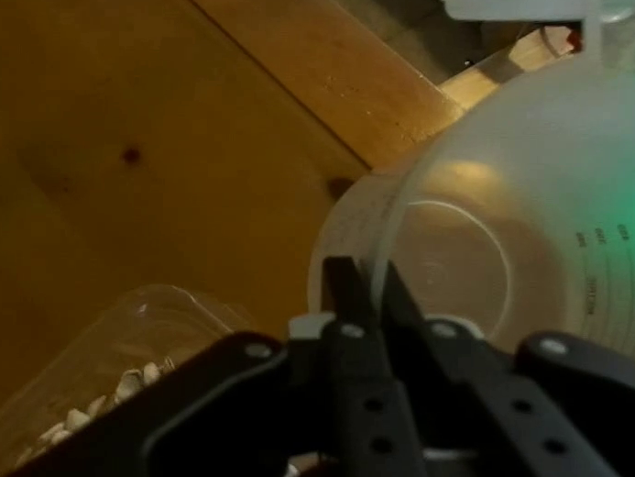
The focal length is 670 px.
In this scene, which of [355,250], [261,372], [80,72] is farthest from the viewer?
[80,72]

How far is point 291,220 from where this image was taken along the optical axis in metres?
0.38

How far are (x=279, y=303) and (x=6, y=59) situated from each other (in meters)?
0.24

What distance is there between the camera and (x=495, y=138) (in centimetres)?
21.6

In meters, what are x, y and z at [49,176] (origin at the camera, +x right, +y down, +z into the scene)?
(-0.153, -0.035, 0.370)

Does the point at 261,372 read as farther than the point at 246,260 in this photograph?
No

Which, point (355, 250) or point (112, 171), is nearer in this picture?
point (355, 250)

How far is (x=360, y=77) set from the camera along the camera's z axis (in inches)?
17.27

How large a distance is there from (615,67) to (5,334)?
0.29m

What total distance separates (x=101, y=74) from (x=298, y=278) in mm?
184

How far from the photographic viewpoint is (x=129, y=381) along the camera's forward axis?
0.30 meters

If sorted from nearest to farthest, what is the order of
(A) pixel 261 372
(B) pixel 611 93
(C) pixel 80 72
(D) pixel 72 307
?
1. (A) pixel 261 372
2. (B) pixel 611 93
3. (D) pixel 72 307
4. (C) pixel 80 72

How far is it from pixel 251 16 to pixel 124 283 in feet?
0.70

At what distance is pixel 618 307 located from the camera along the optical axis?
229 millimetres

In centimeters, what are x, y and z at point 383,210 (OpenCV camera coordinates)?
(1.5, -0.7, 16.0)

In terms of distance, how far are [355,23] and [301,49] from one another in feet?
0.15

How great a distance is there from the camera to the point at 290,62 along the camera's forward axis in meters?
0.44

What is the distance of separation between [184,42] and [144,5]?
44mm

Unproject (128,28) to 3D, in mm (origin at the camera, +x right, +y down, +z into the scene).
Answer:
(-126, -140, 433)

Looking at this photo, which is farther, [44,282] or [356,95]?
[356,95]

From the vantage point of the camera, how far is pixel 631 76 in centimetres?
18.2

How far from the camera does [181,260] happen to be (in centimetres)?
35.7

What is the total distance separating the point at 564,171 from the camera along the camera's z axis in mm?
219
